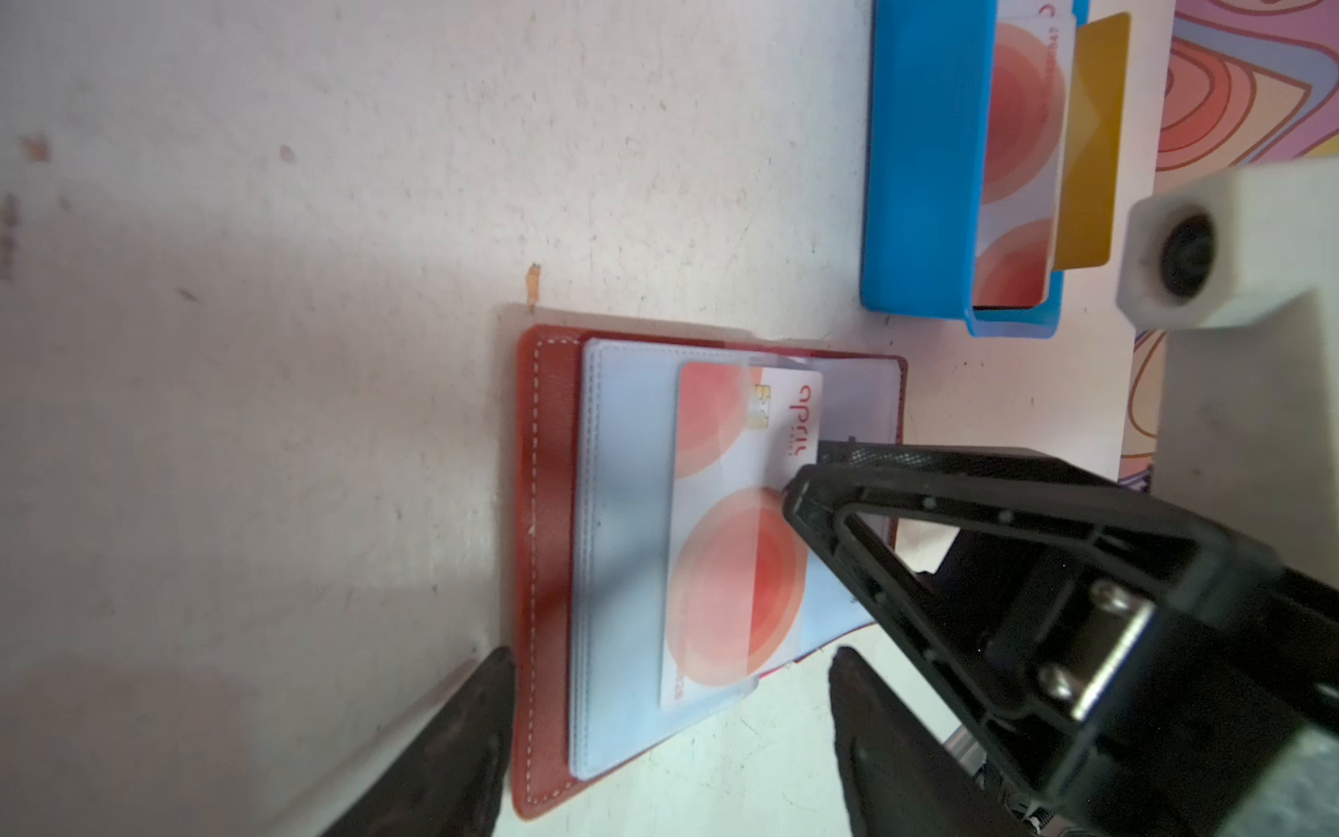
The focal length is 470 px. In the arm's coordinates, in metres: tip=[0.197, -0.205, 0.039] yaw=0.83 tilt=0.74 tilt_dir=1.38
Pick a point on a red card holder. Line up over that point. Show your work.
Red card holder: at (551, 508)
Where the gripper would land: (616, 636)
Error right in the image: about -0.013 m
Error up in the image: about 0.031 m
Image right, in the arm's axes = (cos(yaw), sin(yaw)) = (cos(0.83), sin(0.83)) = (0.675, 0.738)
Image up, in the arm's axes = (-sin(yaw), cos(yaw)) = (-0.738, 0.675)
Move = error right * image right + error up * image up = -0.013 * (0.675, 0.738) + 0.031 * (-0.738, 0.675) = (-0.032, 0.011) m
Goal = tip + move = (0.197, -0.205) + (-0.032, 0.011) = (0.165, -0.194) m
Distance to move = sqrt((-0.032)^2 + 0.011^2) = 0.034 m
Already lined up (within 0.02 m)? 0.034 >= 0.02, so no
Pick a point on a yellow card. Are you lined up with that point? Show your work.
Yellow card: at (1091, 144)
Where the gripper would land: (616, 636)
Error right in the image: about 0.187 m
Error up in the image: about 0.137 m
Image right, in the arm's axes = (cos(yaw), sin(yaw)) = (cos(0.83), sin(0.83)) = (0.675, 0.738)
Image up, in the arm's axes = (-sin(yaw), cos(yaw)) = (-0.738, 0.675)
Move = error right * image right + error up * image up = 0.187 * (0.675, 0.738) + 0.137 * (-0.738, 0.675) = (0.025, 0.230) m
Goal = tip + move = (0.197, -0.205) + (0.025, 0.230) = (0.222, 0.025) m
Distance to move = sqrt(0.025^2 + 0.230^2) = 0.231 m
Lined up (within 0.02 m)? 0.231 >= 0.02, so no
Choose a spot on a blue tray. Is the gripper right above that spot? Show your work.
Blue tray: at (918, 181)
Where the gripper would land: (616, 636)
Error right in the image: about 0.104 m
Error up in the image: about 0.114 m
Image right, in the arm's axes = (cos(yaw), sin(yaw)) = (cos(0.83), sin(0.83)) = (0.675, 0.738)
Image up, in the arm's axes = (-sin(yaw), cos(yaw)) = (-0.738, 0.675)
Move = error right * image right + error up * image up = 0.104 * (0.675, 0.738) + 0.114 * (-0.738, 0.675) = (-0.014, 0.154) m
Goal = tip + move = (0.197, -0.205) + (-0.014, 0.154) = (0.183, -0.051) m
Distance to move = sqrt((-0.014)^2 + 0.154^2) = 0.155 m
Lined up (within 0.02 m)? 0.155 >= 0.02, so no
